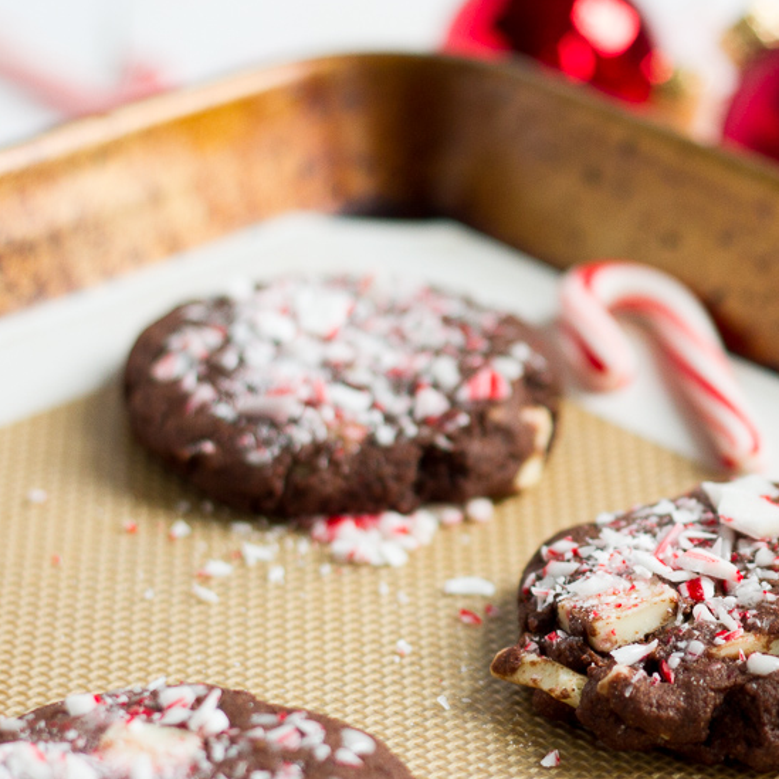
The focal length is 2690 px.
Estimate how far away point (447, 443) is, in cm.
41.3
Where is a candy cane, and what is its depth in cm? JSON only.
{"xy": [673, 342], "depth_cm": 45.7}
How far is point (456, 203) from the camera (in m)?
0.522
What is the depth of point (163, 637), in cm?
38.9
